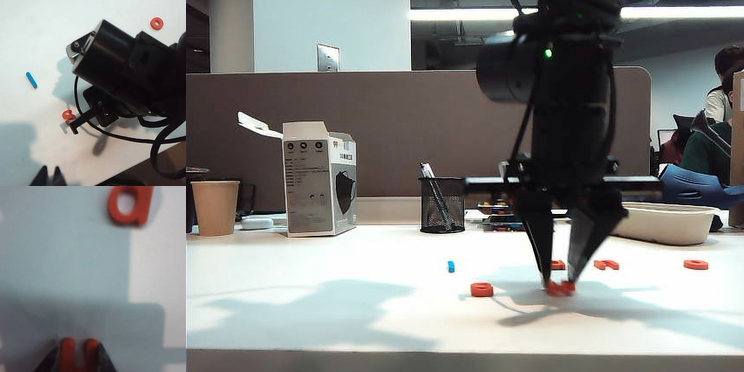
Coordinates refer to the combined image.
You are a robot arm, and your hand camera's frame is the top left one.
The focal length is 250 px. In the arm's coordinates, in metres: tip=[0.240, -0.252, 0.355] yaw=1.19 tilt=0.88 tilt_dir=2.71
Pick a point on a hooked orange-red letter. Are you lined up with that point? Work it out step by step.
Hooked orange-red letter: at (69, 115)
Where the gripper would land, going straight down: (54, 174)
Error right in the image ~ 0.021 m
Error up in the image ~ 0.093 m
Image right, in the arm's axes = (cos(yaw), sin(yaw)) = (cos(1.19), sin(1.19)) = (0.372, 0.928)
Image up, in the arm's axes = (-sin(yaw), cos(yaw)) = (-0.928, 0.372)
Move = error right * image right + error up * image up = 0.021 * (0.372, 0.928) + 0.093 * (-0.928, 0.372) = (-0.078, 0.054) m
New position = tip + move = (0.240, -0.252) + (-0.078, 0.054) = (0.162, -0.198) m
Distance to move = sqrt((-0.078)**2 + 0.054**2) = 0.095 m
Lined up (within 0.02 m)? 0.095 >= 0.02, so no
